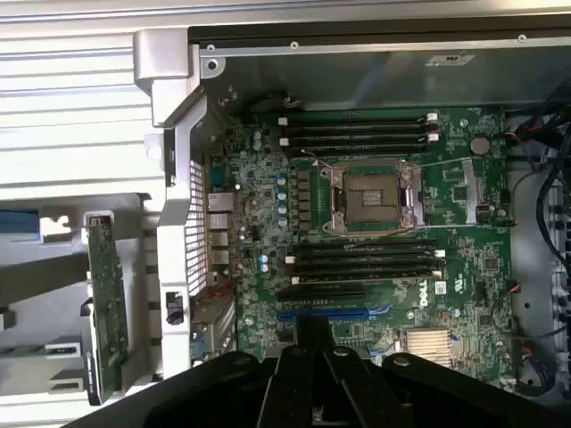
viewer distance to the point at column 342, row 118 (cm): 35.6
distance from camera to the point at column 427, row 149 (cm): 35.4
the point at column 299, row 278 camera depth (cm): 34.3
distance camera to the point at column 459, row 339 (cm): 35.5
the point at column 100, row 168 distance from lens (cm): 38.0
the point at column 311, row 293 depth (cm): 35.4
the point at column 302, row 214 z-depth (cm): 35.2
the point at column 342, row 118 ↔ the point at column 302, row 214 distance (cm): 10.6
